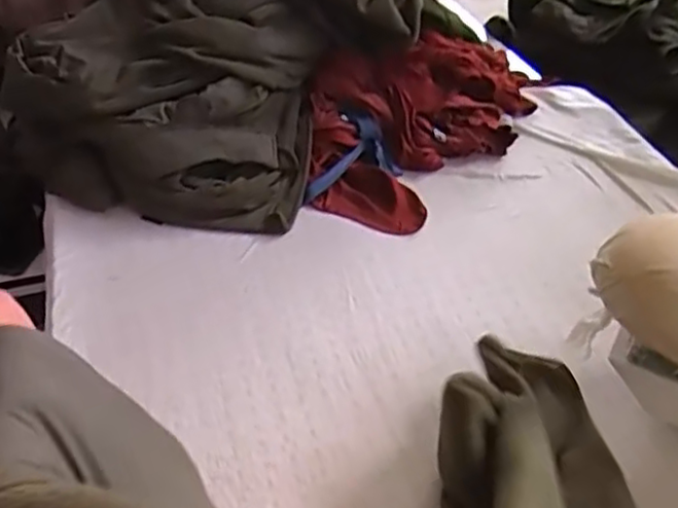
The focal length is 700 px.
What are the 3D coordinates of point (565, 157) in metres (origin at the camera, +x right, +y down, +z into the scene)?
(0.346, -0.147, 1.064)

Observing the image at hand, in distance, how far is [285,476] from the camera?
2.168 ft

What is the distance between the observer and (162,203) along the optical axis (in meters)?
0.94

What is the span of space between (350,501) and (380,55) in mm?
682

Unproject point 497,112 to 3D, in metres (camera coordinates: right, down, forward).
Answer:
(0.253, -0.226, 1.107)

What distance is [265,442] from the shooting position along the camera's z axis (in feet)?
2.26

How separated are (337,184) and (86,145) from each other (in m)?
0.36

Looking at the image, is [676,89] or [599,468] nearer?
[599,468]

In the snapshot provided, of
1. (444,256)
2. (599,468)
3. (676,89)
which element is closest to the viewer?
(599,468)

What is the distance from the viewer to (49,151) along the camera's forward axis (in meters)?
1.02

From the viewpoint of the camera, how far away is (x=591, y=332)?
27.53 inches

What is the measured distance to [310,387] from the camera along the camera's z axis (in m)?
0.74

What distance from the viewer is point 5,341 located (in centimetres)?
24.3

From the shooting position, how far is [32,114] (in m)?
0.98

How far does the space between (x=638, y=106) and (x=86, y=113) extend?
1.11 meters

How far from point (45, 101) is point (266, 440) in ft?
1.86

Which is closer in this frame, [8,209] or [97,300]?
[97,300]

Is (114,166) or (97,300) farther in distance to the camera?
(114,166)

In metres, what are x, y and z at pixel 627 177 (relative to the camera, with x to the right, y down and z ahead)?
(0.424, -0.113, 1.025)

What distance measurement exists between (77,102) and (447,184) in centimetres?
52.5

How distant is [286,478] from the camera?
0.66 meters

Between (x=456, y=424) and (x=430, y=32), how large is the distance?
735mm

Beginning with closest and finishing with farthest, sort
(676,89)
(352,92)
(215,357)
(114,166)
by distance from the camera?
1. (215,357)
2. (114,166)
3. (352,92)
4. (676,89)
